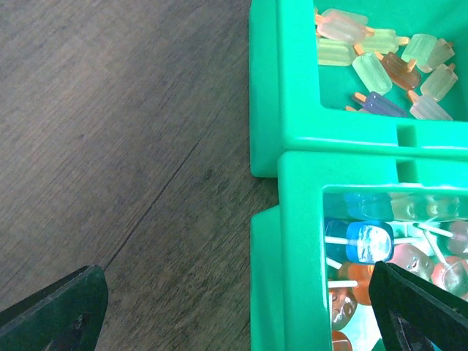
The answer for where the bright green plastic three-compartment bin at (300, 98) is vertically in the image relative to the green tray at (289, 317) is up.
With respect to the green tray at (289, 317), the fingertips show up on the left side of the frame.
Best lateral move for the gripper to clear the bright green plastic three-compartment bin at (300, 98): left.
